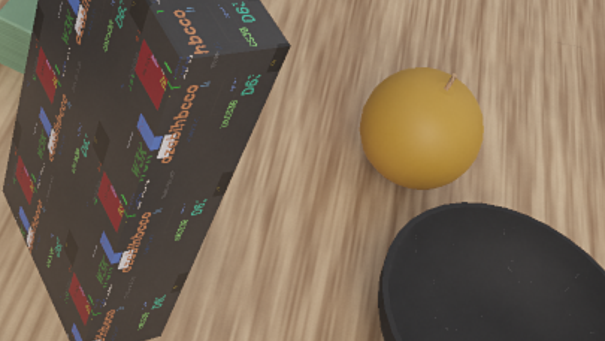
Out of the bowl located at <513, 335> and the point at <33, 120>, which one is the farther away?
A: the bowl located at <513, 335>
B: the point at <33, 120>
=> A
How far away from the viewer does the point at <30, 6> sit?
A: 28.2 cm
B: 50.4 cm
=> B
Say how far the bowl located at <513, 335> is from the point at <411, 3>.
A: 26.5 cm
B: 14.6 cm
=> A
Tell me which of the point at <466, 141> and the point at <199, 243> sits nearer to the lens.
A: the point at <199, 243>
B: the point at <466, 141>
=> A
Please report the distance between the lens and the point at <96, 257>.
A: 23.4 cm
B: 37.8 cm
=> B
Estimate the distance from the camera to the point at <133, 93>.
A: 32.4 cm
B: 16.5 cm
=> A
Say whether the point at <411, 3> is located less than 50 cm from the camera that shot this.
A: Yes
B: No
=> B
